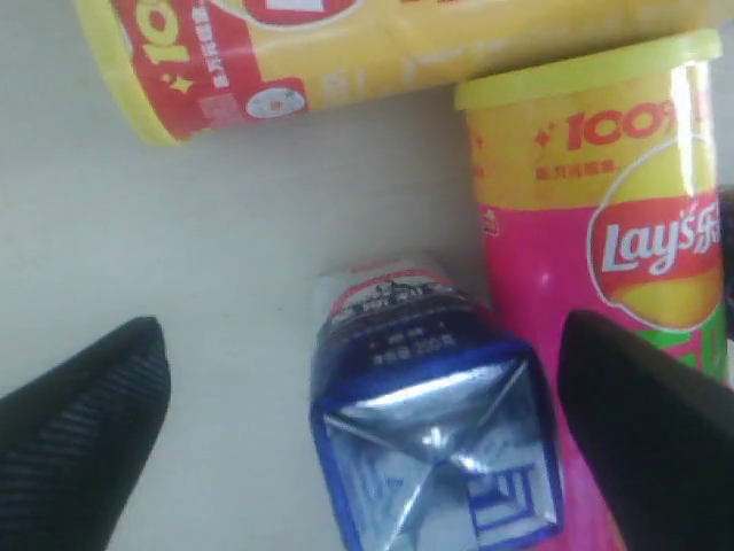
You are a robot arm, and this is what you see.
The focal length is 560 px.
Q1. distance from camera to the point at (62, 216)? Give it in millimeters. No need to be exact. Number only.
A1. 208

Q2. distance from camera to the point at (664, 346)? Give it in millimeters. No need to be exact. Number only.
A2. 152

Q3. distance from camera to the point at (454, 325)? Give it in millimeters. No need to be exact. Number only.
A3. 126

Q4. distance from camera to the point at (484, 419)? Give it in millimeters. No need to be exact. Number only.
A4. 113

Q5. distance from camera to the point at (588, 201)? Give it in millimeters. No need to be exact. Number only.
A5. 146

